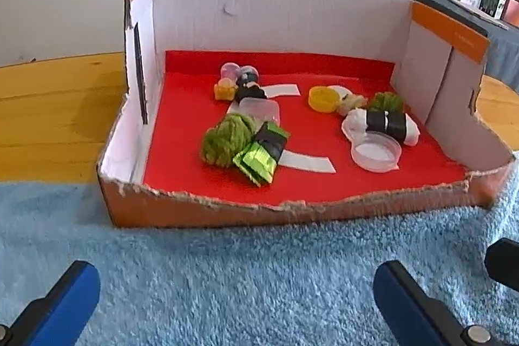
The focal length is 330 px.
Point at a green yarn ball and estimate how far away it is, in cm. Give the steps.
Pixel: (230, 136)
Edge pixels: (211, 127), (239, 150)
Size in the image = √((239 - 211)² + (150 - 127)²) = 36 px
Actual size ≈ 2.5 cm
Depth = focal length × actual size / size in the image = 330 × 2.5 / 36 = 22.9 cm
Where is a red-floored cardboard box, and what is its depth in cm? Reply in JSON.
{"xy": [209, 13], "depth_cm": 29.8}
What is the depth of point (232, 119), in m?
0.223
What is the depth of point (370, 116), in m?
0.260
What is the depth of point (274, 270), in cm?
17.5
